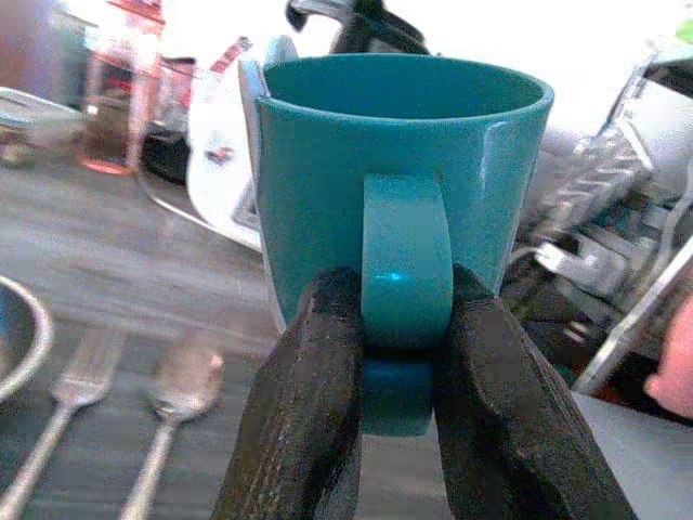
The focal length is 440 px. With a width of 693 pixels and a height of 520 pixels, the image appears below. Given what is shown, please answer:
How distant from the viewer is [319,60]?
15.5 cm

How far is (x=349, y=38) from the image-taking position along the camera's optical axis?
47.7cm

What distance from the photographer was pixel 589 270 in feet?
1.89

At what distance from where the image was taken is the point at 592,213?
0.62 metres

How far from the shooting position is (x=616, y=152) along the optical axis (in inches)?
24.29

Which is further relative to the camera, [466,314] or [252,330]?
[252,330]

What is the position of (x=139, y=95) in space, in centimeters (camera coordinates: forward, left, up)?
(58.8, 27.7, 21.1)

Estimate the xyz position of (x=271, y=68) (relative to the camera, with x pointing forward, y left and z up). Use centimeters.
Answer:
(14.4, 2.4, 6.1)

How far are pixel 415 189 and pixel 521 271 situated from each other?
2.225 ft

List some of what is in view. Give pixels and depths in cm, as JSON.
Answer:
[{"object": "fork", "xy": [54, 417], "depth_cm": 22.2}, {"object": "teal mug", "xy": [403, 217], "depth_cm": 8.0}, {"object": "spoon", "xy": [178, 407], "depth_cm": 24.8}]

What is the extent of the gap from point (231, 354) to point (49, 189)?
0.33 metres

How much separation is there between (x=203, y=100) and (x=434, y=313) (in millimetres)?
688

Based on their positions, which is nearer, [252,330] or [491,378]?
[491,378]

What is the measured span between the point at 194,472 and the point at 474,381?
0.21 meters

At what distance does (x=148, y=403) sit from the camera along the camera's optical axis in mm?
251

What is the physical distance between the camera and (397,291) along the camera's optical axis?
71 millimetres

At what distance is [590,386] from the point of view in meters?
0.50
